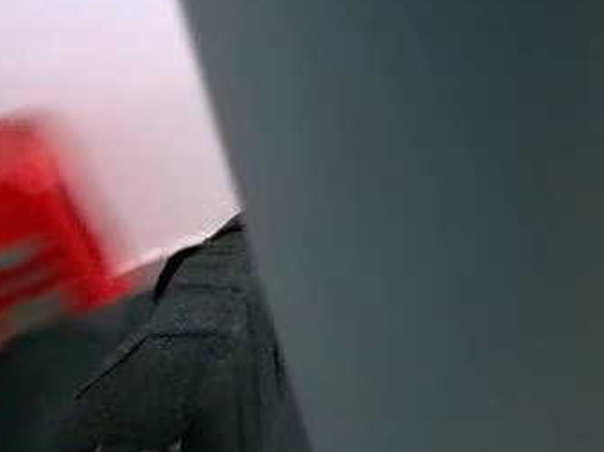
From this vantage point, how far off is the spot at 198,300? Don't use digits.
Eight centimetres
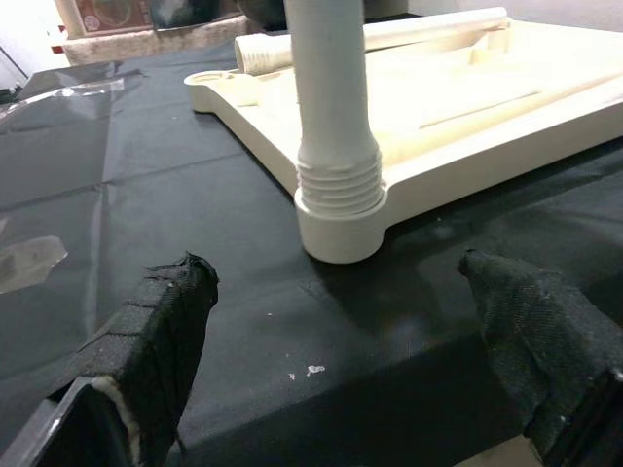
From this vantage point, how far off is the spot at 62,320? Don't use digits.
Twenty-two centimetres
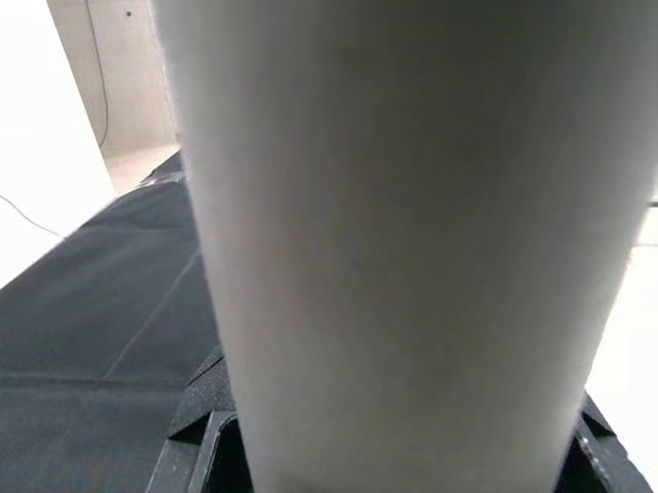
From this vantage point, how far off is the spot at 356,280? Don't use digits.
Five centimetres
